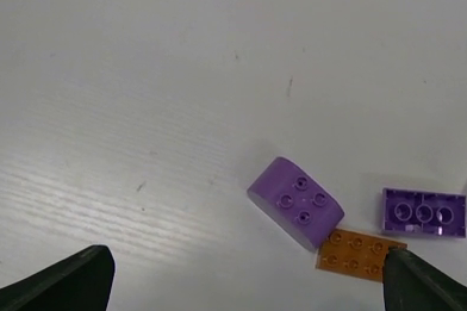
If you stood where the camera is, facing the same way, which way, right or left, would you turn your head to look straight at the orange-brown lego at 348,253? right
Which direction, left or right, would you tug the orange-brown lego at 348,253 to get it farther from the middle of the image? right
